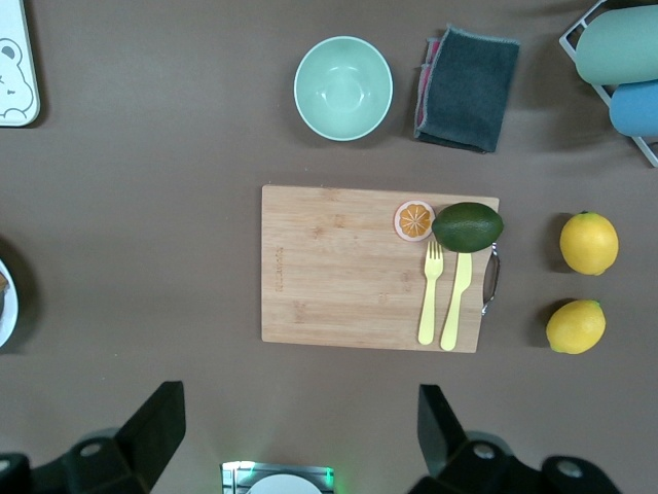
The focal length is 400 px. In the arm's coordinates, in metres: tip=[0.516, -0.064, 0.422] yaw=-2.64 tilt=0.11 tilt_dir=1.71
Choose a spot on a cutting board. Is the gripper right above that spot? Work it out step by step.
Cutting board: pixel (343, 282)
Where the gripper would land: (332, 227)
Offset right in the picture ≈ 0.016 m
Offset up in the picture ≈ -0.083 m
Picture right, in the arm's axes = (cos(yaw), sin(yaw)) = (cos(-2.64), sin(-2.64)) = (-0.877, -0.481)
Picture up, in the arm's axes = (-sin(yaw), cos(yaw)) = (0.481, -0.877)
Move = offset right × picture right + offset up × picture up = 0.016 × (-0.877, -0.481) + (-0.083) × (0.481, -0.877) = (-0.054, 0.065) m
New position = tip + move = (0.516, -0.064) + (-0.054, 0.065) = (0.462, 0.001) m
Distance to move = √((-0.054)² + 0.065²) = 0.085 m
Lined up (within 0.02 m)? 0.085 ≥ 0.02, so no
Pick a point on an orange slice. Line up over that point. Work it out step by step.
Orange slice: pixel (414, 216)
Where the gripper would land: (332, 227)
Offset right in the picture ≈ 0.114 m
Offset up in the picture ≈ 0.015 m
Picture right, in the arm's axes = (cos(yaw), sin(yaw)) = (cos(-2.64), sin(-2.64)) = (-0.877, -0.481)
Picture up, in the arm's axes = (-sin(yaw), cos(yaw)) = (0.481, -0.877)
Move = offset right × picture right + offset up × picture up = 0.114 × (-0.877, -0.481) + 0.015 × (0.481, -0.877) = (-0.093, -0.068) m
New position = tip + move = (0.516, -0.064) + (-0.093, -0.068) = (0.423, -0.132) m
Distance to move = √((-0.093)² + (-0.068)²) = 0.115 m
Lined up already (within 0.02 m)? 0.115 ≥ 0.02, so no
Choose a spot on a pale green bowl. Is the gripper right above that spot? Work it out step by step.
Pale green bowl: pixel (343, 81)
Where the gripper would land: (332, 227)
Offset right in the picture ≈ 0.018 m
Offset up in the picture ≈ 0.191 m
Picture right, in the arm's axes = (cos(yaw), sin(yaw)) = (cos(-2.64), sin(-2.64)) = (-0.877, -0.481)
Picture up, in the arm's axes = (-sin(yaw), cos(yaw)) = (0.481, -0.877)
Move = offset right × picture right + offset up × picture up = 0.018 × (-0.877, -0.481) + 0.191 × (0.481, -0.877) = (0.076, -0.176) m
New position = tip + move = (0.516, -0.064) + (0.076, -0.176) = (0.592, -0.240) m
Distance to move = √(0.076² + (-0.176)²) = 0.192 m
Lined up (within 0.02 m)? 0.192 ≥ 0.02, so no
